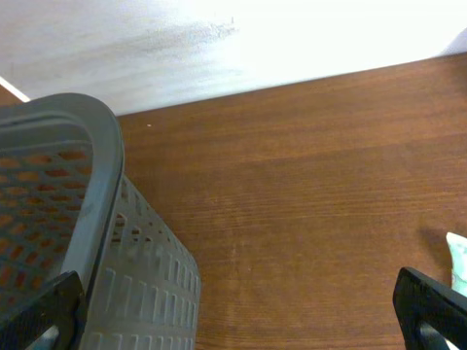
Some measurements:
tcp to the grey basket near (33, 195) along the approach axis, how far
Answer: around 21.2 cm
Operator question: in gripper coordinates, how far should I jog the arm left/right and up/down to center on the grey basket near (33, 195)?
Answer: 21.6 cm to the left, 9.0 cm down
